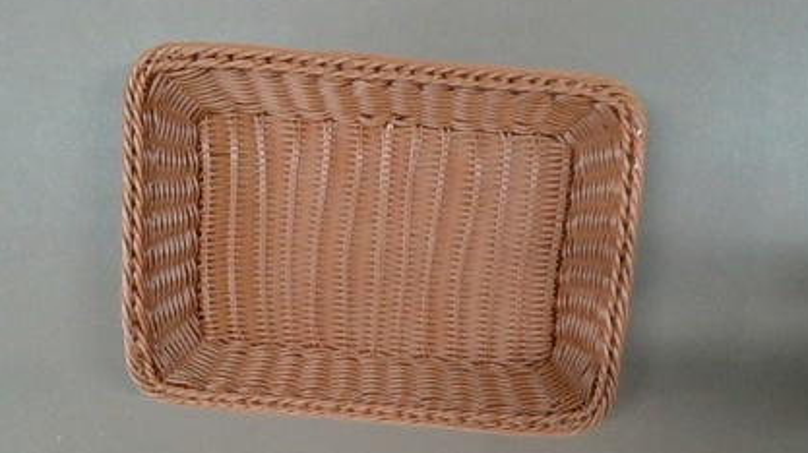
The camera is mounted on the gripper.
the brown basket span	34.5 cm
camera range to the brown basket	56.8 cm
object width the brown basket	24.2 cm
